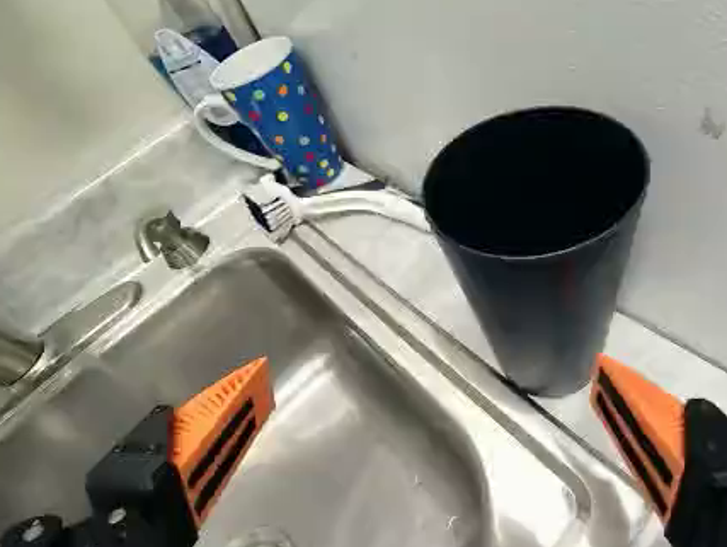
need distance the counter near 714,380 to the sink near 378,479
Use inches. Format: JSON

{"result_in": 14.5}

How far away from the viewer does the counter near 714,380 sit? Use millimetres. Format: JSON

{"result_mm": 222}

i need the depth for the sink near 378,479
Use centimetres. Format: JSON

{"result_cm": 47.7}

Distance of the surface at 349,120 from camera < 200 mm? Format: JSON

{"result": false}

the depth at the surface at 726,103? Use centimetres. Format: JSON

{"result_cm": 13.1}

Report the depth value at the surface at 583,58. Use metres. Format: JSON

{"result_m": 0.170}

